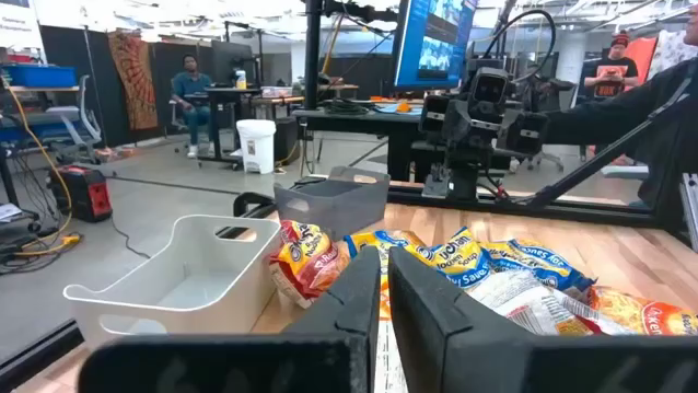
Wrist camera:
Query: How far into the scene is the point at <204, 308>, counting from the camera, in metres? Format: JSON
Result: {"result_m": 0.285}
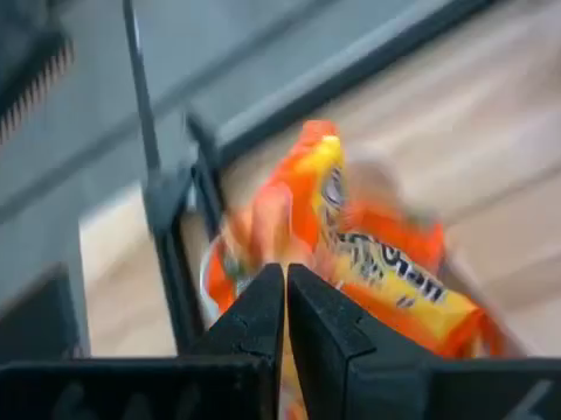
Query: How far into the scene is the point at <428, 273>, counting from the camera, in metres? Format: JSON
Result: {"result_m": 0.192}
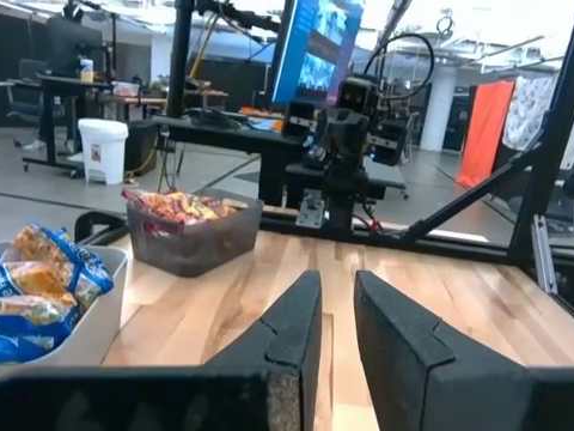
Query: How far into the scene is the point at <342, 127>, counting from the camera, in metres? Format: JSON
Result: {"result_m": 0.552}
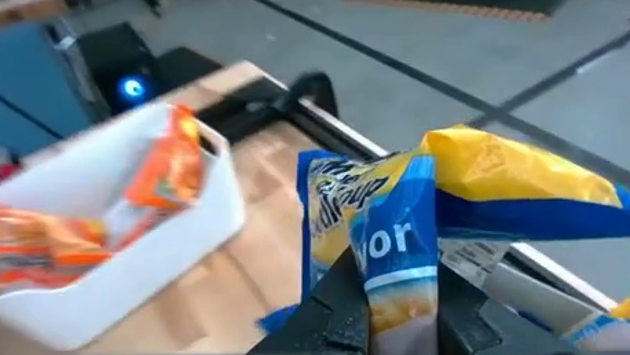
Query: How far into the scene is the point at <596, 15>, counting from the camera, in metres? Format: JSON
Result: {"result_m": 2.442}
